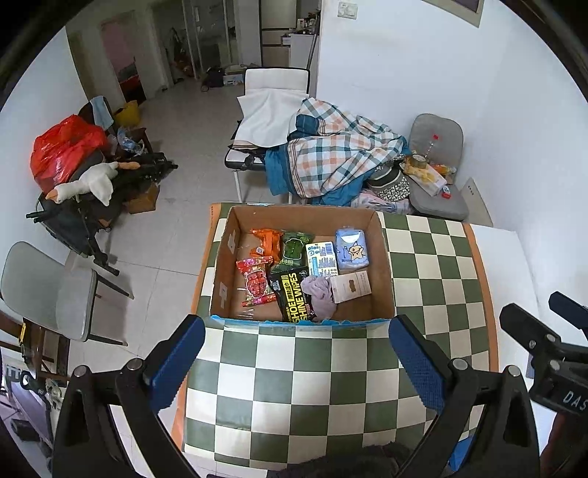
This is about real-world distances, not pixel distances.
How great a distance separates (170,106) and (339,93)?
2.970 meters

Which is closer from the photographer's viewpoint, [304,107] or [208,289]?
[208,289]

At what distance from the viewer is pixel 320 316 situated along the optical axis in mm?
448

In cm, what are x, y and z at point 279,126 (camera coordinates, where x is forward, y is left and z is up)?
(110.3, 8.7, 67.8)

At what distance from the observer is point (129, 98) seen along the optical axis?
2.640 metres

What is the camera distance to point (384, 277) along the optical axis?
0.434m

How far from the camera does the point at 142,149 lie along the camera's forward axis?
1.532 meters

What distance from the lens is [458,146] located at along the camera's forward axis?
3.334ft

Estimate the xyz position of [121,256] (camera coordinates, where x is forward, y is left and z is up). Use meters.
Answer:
(1.325, 1.307, -0.048)

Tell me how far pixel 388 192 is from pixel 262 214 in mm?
873

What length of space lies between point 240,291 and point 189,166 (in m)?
1.737

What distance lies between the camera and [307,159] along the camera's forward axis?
1039 millimetres

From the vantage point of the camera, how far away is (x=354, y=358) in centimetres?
43.8

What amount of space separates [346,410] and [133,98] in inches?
202.42

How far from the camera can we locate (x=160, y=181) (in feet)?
5.520

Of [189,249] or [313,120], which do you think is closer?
[313,120]

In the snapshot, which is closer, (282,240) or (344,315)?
(344,315)

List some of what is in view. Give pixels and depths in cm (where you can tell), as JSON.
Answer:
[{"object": "black shoe-shine wipes pack", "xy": [292, 294], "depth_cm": 45.7}, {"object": "plaid quilt", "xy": [338, 154], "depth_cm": 100.4}, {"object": "cardboard box", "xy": [386, 265], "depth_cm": 42.5}, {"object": "plush goose", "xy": [88, 184]}, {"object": "blue tissue pack", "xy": [351, 250], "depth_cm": 52.1}, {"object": "mauve cloth", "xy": [320, 294], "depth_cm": 42.5}]
